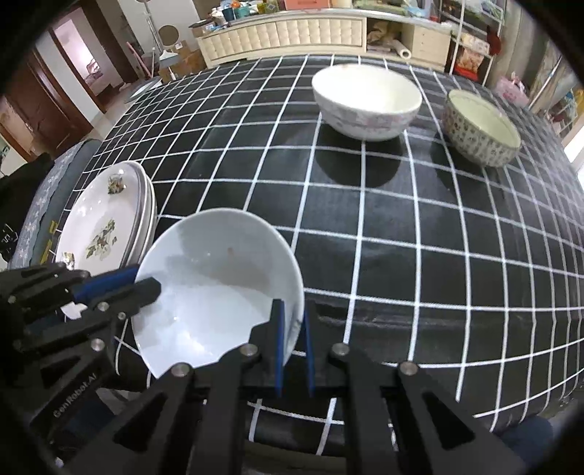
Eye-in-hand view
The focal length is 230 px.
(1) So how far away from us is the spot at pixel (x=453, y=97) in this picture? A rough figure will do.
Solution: 16 centimeters from the camera.
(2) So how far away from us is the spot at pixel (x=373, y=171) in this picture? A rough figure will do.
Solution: 19 centimeters from the camera.
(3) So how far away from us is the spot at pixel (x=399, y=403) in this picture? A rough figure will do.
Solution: 5 centimeters from the camera.
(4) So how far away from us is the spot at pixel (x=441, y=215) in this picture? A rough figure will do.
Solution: 17 centimeters from the camera.
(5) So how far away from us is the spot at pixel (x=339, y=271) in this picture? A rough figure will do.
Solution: 16 centimeters from the camera.
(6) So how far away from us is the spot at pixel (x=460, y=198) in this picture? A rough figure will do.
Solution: 17 centimeters from the camera.
